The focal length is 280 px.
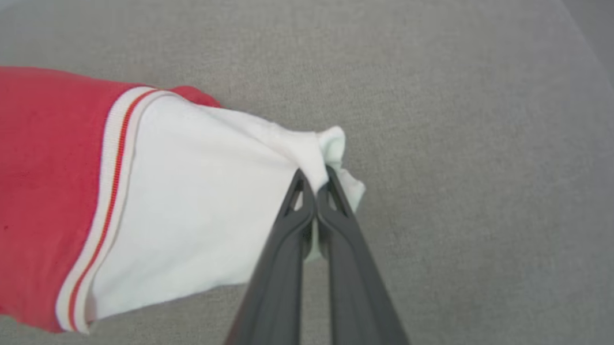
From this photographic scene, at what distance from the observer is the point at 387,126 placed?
0.23 m

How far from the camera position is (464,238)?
0.20m

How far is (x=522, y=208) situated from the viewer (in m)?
0.20

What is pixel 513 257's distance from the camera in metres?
0.20

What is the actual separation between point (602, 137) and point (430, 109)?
13.7 centimetres

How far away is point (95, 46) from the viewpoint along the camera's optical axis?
0.945 feet

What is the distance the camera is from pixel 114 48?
28.2 cm

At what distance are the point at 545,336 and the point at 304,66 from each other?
272mm

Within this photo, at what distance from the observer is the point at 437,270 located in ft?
0.66

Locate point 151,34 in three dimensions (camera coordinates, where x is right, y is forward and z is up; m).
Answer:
(-0.160, 0.281, 0.143)

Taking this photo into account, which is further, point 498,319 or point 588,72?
point 588,72

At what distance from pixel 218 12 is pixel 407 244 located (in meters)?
0.28

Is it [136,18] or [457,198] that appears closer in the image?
[457,198]

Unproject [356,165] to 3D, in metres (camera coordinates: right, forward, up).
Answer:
(0.038, 0.221, 0.006)

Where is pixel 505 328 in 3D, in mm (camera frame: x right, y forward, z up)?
(138, 193, -109)

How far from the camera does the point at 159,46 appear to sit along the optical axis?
274 mm

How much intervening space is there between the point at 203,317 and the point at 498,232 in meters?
0.23

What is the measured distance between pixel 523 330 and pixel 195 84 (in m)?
0.32

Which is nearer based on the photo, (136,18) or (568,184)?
(568,184)

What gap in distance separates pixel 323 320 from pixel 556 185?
0.20 metres

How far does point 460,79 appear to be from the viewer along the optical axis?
0.23 meters

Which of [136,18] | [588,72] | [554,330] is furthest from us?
[136,18]

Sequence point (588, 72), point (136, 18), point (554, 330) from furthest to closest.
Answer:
point (136, 18) > point (588, 72) > point (554, 330)
